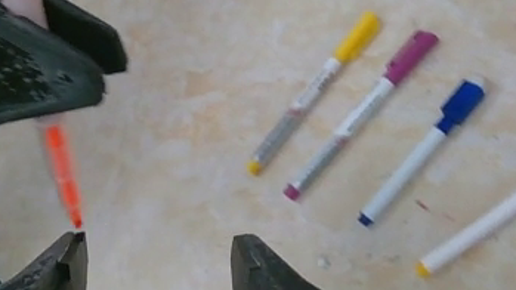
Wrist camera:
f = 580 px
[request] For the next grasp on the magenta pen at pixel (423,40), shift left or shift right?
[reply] Right
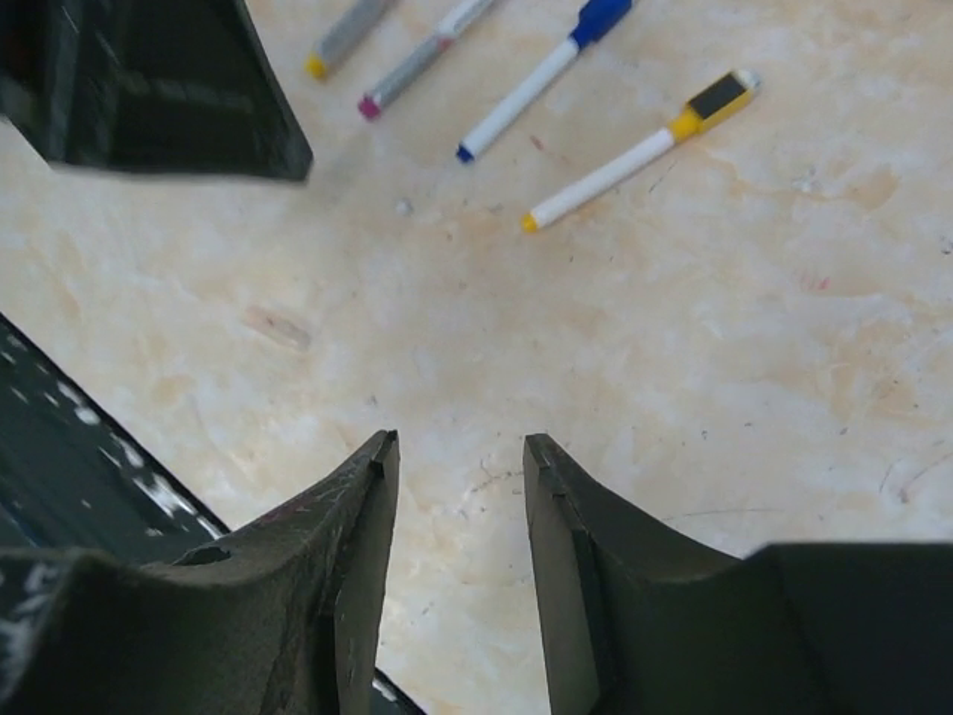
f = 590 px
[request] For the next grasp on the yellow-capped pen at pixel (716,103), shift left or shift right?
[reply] Right
